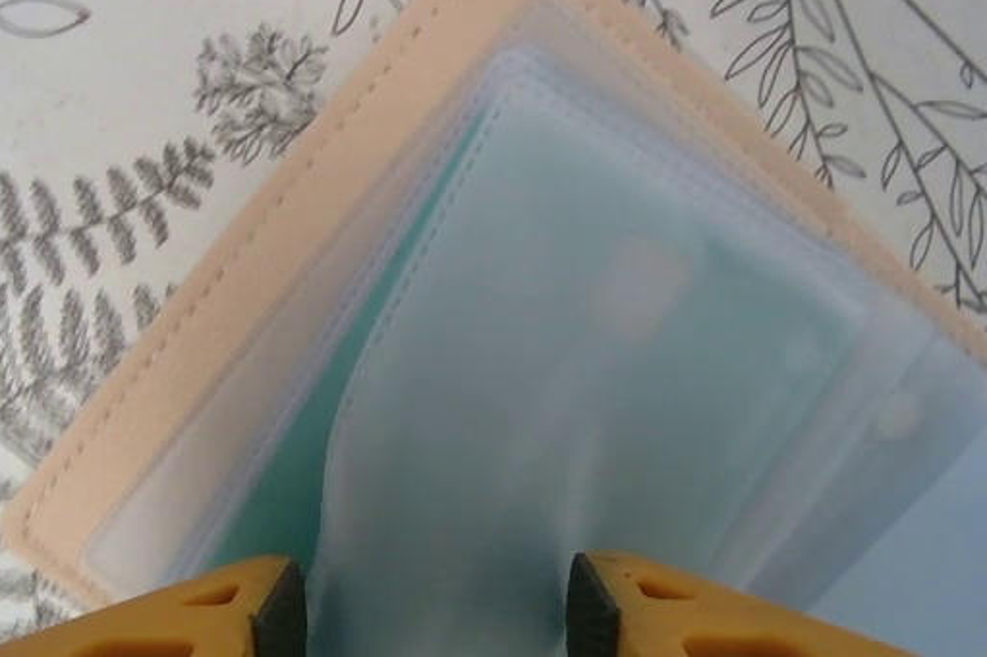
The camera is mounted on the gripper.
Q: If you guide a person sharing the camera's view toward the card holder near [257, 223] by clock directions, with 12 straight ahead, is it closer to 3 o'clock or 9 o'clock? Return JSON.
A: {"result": "9 o'clock"}
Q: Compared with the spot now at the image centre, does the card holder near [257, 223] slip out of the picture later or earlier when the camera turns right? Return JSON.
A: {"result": "earlier"}
